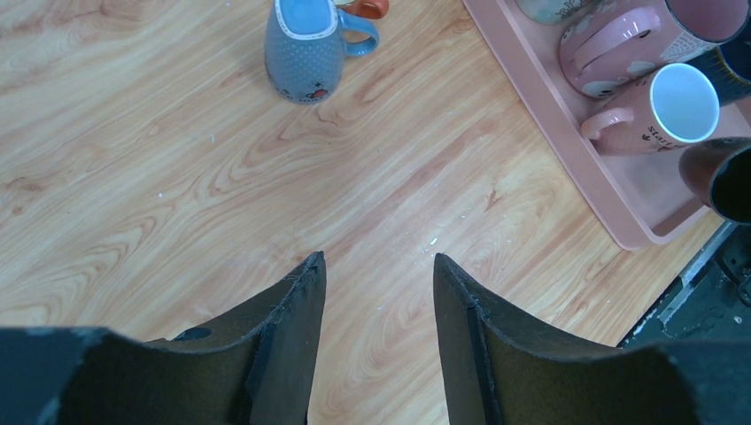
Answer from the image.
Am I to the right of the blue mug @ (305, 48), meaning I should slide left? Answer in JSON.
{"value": true}
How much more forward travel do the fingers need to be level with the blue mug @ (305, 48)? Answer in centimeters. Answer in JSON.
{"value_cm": 18.6}
